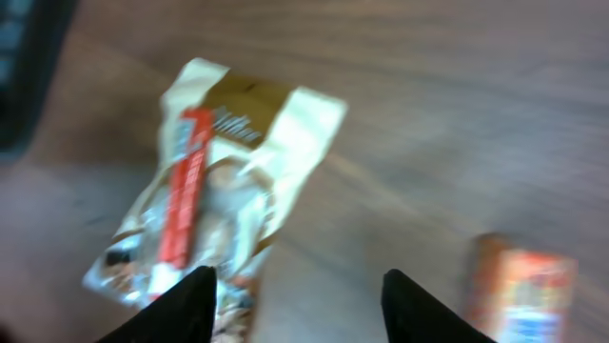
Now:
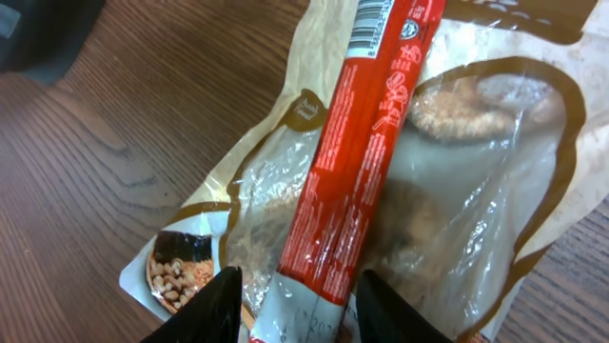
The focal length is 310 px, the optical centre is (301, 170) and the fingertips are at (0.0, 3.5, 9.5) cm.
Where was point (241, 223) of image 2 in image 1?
[146, 240]
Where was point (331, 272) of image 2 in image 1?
[178, 257]
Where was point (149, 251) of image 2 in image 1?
[100, 261]
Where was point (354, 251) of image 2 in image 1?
[186, 247]
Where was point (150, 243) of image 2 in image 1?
[100, 257]
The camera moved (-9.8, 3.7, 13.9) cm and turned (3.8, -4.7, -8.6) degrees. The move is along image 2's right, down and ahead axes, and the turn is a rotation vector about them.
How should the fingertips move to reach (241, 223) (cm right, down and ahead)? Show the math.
Same point in image 1: (146, 240)
Lens distortion: small
With the camera's turn undone = (146, 240) rotated by (-3.8, 4.7, 8.6) degrees = (165, 237)
Shift in x = 165 - 241 = -76 px
Pixels from centre = 165 - 301 = -136 px
Depth = (focal length × move right - pixels from centre × move ahead) / shift = (310 × (-9.8) - (-136) × 13.9) / (-76) = (-3038 - (-1890.4)) / (-76) = -1147.6 / (-76) = 15.1 cm
Right of the camera = (x - centre x) × depth / focal length = (241 - 301) × 15.1 / 310 = -2.9 cm
Down from the camera = (y - centre y) × depth / focal length = (223 - 170) × 15.1 / 310 = 2.6 cm
From the fingertips = (right, down, depth) - fingertips = (-2.9, 2.6, 15.1) - (0.0, 3.5, 9.5) = (-2.9, -0.9, 5.6) cm
If I closed now, would that point be between the fingertips? no
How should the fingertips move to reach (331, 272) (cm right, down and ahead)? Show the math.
Same point in image 1: (178, 257)
Lens distortion: small
With the camera's turn undone = (178, 257) rotated by (-3.8, 4.7, 8.6) degrees = (192, 259)
Shift in x = 192 - 331 = -139 px
Pixels from centre = 192 - 301 = -109 px
Depth = (focal length × move right - pixels from centre × move ahead) / shift = (310 × (-9.8) - (-109) × 13.9) / (-139) = (-3038 - (-1515.1)) / (-139) = -1522.9 / (-139) = 11.0 cm
Right of the camera = (x - centre x) × depth / focal length = (331 - 301) × 11.0 / 310 = 1.1 cm
Down from the camera = (y - centre y) × depth / focal length = (272 - 170) × 11.0 / 310 = 3.6 cm
From the fingertips = (right, down, depth) - fingertips = (1.1, 3.6, 11.0) - (0.0, 3.5, 9.5) = (1.1, 0.1, 1.5) cm
If I closed now, would that point be between the fingertips? maybe
